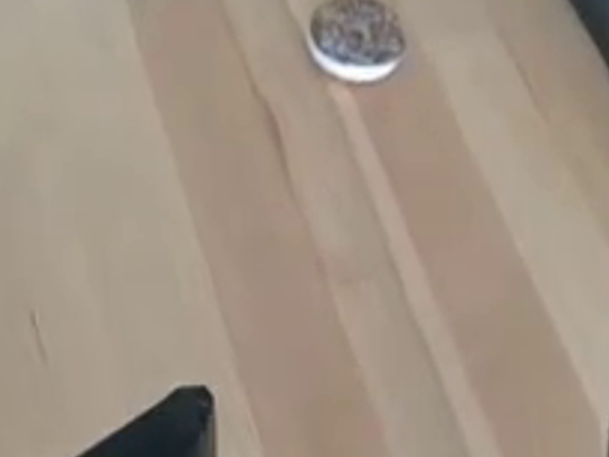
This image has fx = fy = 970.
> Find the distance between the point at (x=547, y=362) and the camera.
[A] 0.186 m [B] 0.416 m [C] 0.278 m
[B]
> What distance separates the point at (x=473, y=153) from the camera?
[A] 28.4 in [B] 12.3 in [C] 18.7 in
[C]
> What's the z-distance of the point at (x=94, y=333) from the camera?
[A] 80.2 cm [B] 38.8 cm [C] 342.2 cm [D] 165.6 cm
[B]
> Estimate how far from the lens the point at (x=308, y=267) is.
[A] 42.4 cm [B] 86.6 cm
[A]
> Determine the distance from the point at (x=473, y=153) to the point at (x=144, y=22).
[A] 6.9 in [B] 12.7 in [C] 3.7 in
[A]
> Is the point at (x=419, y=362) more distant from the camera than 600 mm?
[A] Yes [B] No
[B]
